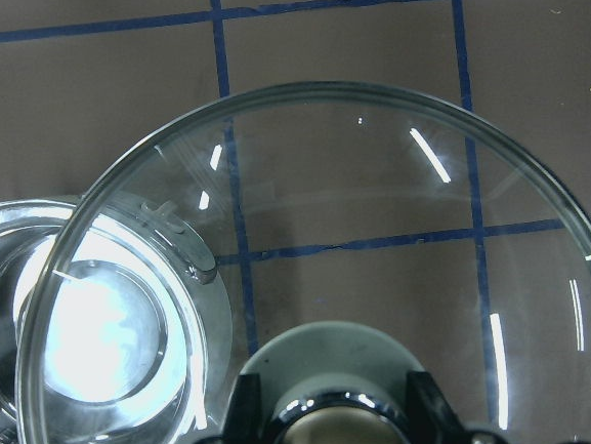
How far off is the spot at (152, 137) from whoever took this picture? Roughly is fine.
0.19 m.
Would you say the spot at (169, 408) lies more than 0.22 m from where the camera is? (yes/no)
Yes.
At what distance from the camera does the spot at (285, 257) appear? Roughly is fine.
0.47 m.
farther from camera: the spot at (285, 322) than the spot at (278, 426)? (yes/no)
Yes.
please estimate depth for the spot at (464, 14)
Roughly is fine.
0.46 m or so.
Guess how far the spot at (192, 386) is from the lens. Roughly is fine.
Close to 0.35 m.
